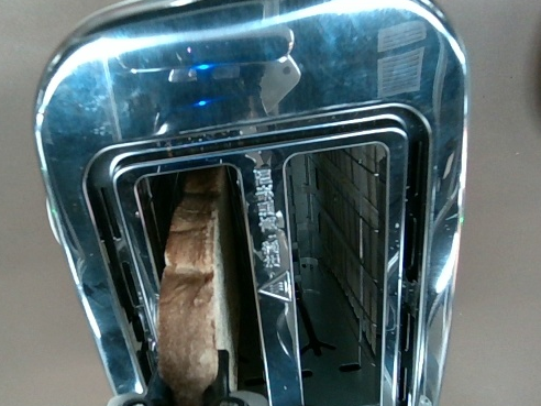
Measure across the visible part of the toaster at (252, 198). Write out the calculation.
True span ≈ 15.5 cm
Edge pixels: (42, 173), (461, 223)
Span in the image = √((461 - 42)² + (223 - 173)²) = 422 px
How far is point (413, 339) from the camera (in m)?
0.184
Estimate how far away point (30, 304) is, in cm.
37.9
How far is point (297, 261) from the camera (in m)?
0.280
